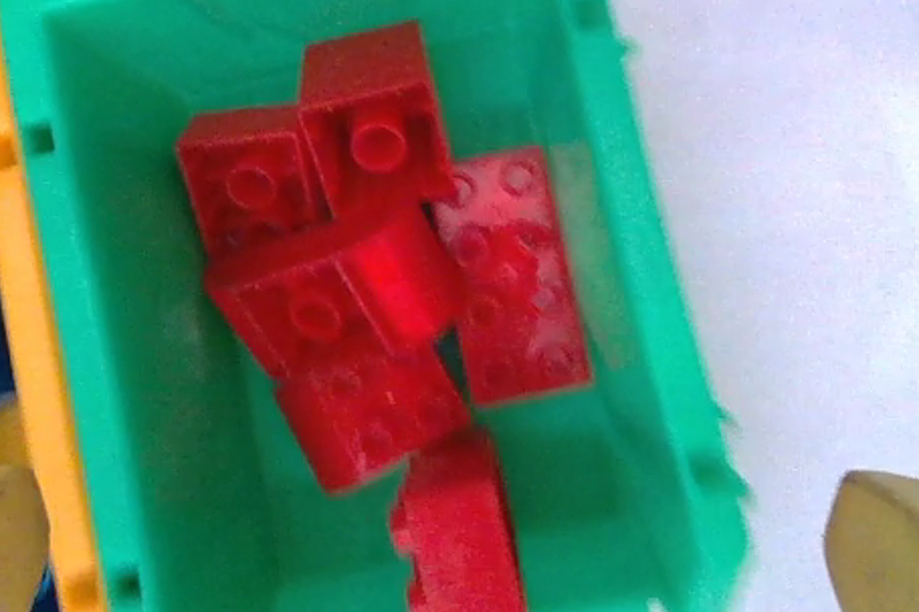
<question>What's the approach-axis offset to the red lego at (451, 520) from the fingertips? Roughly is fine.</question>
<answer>5 cm</answer>
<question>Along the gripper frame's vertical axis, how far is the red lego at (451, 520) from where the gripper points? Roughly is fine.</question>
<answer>down by 5 cm</answer>
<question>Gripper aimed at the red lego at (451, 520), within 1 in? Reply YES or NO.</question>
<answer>NO</answer>
